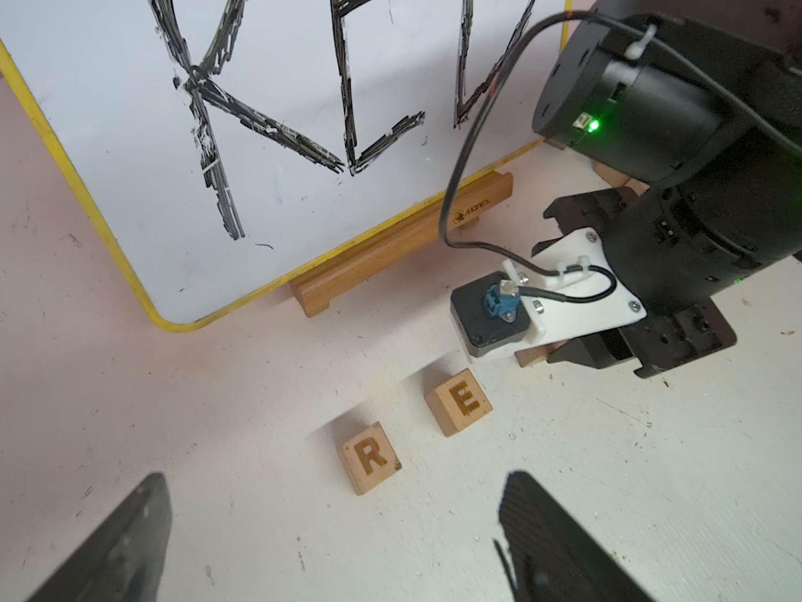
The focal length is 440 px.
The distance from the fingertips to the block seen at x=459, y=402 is 23.7 cm.
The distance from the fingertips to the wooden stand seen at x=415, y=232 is 26.2 cm.
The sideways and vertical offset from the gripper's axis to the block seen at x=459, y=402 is 8.6 cm right and 14.1 cm down.
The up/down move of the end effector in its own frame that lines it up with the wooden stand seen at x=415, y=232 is 5.5 cm down.
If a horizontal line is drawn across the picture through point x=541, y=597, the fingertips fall above it.
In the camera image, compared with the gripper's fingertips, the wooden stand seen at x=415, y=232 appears higher.
